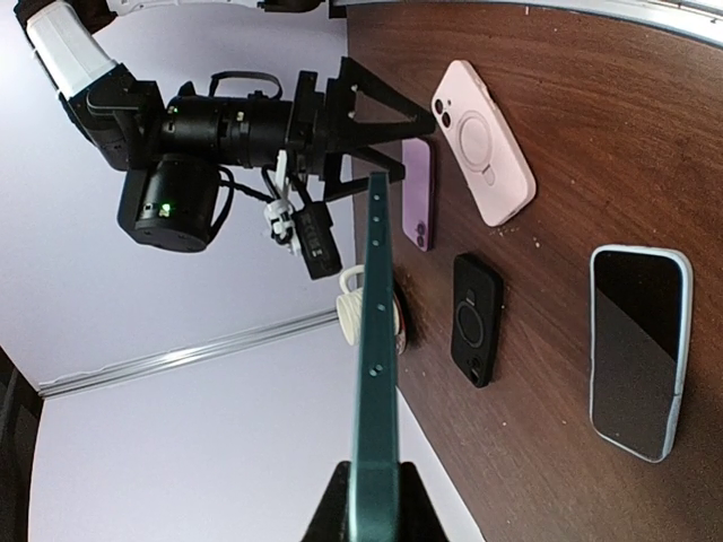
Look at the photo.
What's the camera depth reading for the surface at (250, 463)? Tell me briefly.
Somewhere near 0.700 m.
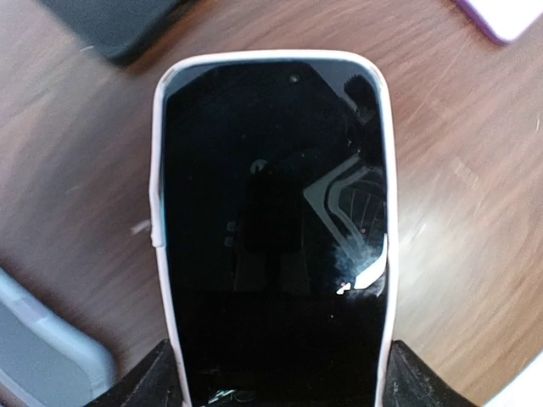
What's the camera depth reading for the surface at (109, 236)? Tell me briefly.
Somewhere near 0.105 m.
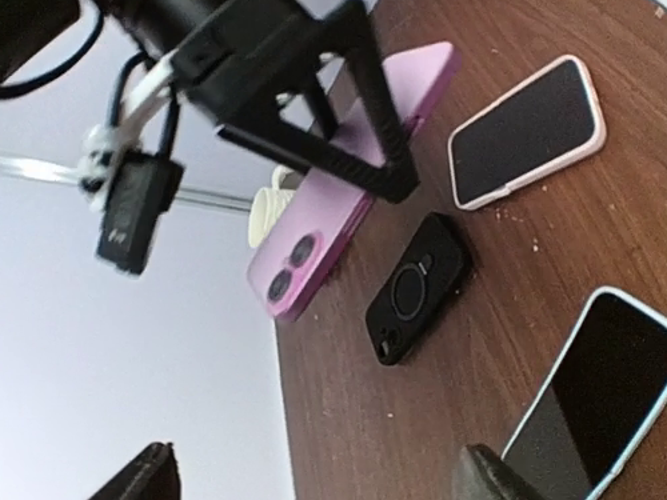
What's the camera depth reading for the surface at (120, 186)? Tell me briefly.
Somewhere near 0.168 m.
